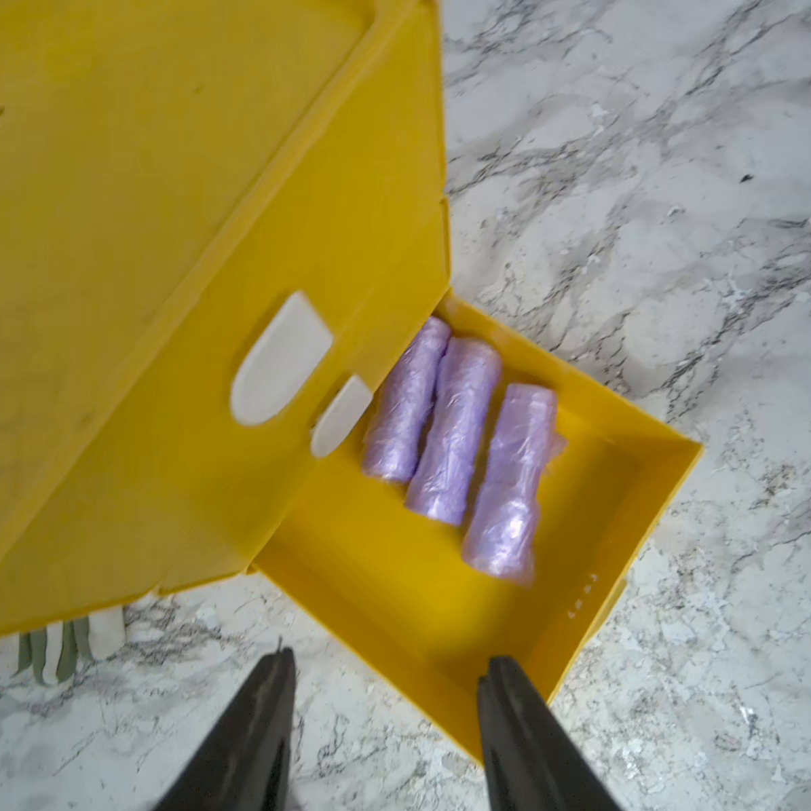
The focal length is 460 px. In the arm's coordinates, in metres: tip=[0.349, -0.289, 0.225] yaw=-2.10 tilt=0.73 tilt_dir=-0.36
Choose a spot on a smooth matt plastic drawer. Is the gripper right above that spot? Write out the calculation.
Smooth matt plastic drawer: pixel (425, 614)
Where the gripper would land: (429, 581)
Offset right in the picture ≈ -0.002 m
Offset up in the picture ≈ -0.018 m
Picture right, in the arm's axes = (cos(yaw), sin(yaw)) = (cos(-2.10), sin(-2.10)) = (-0.505, -0.863)
Picture up, in the arm's axes = (-sin(yaw), cos(yaw)) = (0.863, -0.505)
Move = offset right · picture right + offset up · picture up = -0.002 · (-0.505, -0.863) + (-0.018) · (0.863, -0.505) = (-0.015, 0.011) m
New position = tip + move = (0.349, -0.289) + (-0.015, 0.011) = (0.334, -0.278) m
Length of the move = √((-0.015)² + 0.011²) = 0.019 m
Lined up (within 0.02 m)? 0.019 < 0.02, so yes
